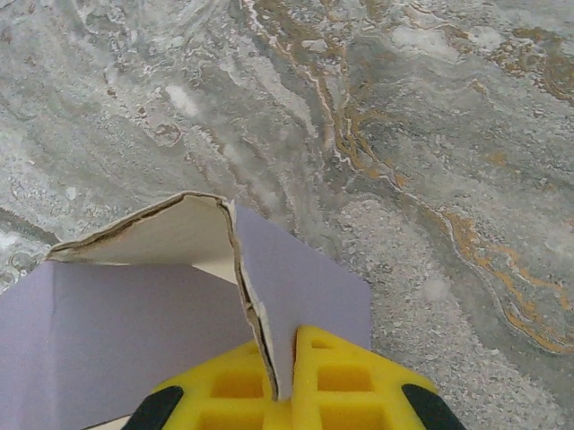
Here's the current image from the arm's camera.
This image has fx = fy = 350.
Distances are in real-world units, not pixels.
Pixel (x=464, y=20) and pixel (x=120, y=188) sit about 24 centimeters from each other.
In this image, the depth of pixel (x=120, y=188) is roughly 25 centimeters.
Looking at pixel (x=493, y=32) and pixel (x=59, y=185), the camera sits closer to pixel (x=493, y=32).
